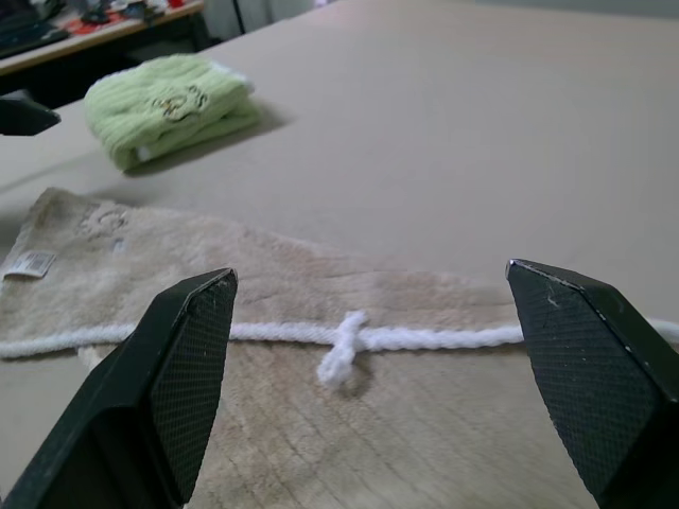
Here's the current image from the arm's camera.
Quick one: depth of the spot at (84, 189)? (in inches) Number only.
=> 15.7
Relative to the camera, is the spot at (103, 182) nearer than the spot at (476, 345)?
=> no
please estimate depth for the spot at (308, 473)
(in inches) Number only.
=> 6.7
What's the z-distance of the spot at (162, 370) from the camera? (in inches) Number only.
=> 2.4
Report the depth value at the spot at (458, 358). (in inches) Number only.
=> 7.8
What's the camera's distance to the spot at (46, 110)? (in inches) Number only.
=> 12.4
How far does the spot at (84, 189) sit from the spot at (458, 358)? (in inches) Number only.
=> 15.0
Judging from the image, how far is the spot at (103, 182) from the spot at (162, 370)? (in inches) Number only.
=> 16.1
